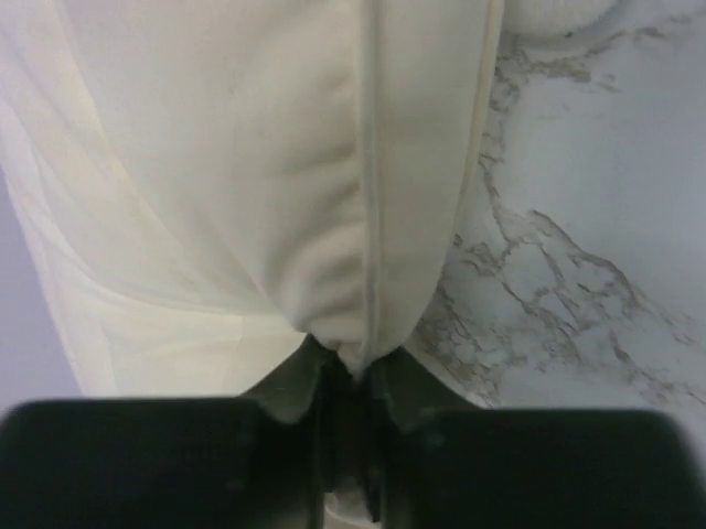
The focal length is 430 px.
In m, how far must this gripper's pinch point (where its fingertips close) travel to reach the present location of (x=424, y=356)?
0.034

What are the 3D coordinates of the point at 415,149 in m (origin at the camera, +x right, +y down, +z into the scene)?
(0.015, -0.030, 0.112)

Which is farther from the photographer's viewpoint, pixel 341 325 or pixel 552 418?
pixel 341 325

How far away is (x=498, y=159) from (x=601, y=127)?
0.086ft

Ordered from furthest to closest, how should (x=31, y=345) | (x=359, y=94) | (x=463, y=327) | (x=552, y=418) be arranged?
(x=31, y=345), (x=463, y=327), (x=359, y=94), (x=552, y=418)

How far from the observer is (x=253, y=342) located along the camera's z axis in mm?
180

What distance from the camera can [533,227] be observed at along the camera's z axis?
0.114 metres

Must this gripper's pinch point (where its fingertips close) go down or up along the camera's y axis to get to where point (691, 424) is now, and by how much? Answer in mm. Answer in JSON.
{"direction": "down", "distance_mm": 20}

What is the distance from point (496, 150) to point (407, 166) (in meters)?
0.024

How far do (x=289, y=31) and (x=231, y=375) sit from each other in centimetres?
13.9

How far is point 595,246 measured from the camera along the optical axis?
0.104m

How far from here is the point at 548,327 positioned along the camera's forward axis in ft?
0.399

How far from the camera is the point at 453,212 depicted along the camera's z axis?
120mm

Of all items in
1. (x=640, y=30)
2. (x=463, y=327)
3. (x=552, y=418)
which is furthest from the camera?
(x=463, y=327)

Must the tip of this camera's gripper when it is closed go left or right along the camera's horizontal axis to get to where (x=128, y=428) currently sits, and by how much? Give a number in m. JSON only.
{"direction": "left", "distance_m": 0.017}

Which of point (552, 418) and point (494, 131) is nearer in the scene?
point (552, 418)

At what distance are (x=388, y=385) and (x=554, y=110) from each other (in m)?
0.073

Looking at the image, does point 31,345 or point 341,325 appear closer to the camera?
point 341,325

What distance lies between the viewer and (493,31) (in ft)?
0.329

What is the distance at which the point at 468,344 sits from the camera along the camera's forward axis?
0.146m

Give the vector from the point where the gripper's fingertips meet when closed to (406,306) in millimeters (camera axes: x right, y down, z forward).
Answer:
(15, -7, -28)

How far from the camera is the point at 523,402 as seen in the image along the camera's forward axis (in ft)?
0.450

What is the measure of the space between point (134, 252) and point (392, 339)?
0.139 meters

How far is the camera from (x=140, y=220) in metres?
0.188

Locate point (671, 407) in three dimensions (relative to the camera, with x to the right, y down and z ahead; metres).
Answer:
(0.077, 0.035, 0.105)

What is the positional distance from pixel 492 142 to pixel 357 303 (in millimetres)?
56

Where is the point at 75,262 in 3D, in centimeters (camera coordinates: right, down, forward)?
(-14.8, -0.2, 22.3)
